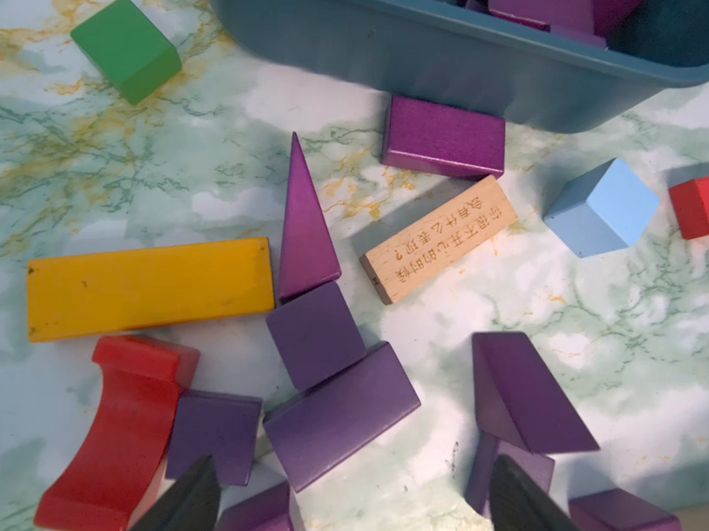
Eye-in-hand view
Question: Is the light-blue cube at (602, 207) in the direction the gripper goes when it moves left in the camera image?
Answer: no

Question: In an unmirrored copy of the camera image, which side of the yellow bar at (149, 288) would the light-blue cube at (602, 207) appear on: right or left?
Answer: right

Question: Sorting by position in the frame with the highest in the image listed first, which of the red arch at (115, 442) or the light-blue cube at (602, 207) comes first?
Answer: the light-blue cube

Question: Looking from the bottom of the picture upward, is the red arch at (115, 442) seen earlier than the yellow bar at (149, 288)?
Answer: yes

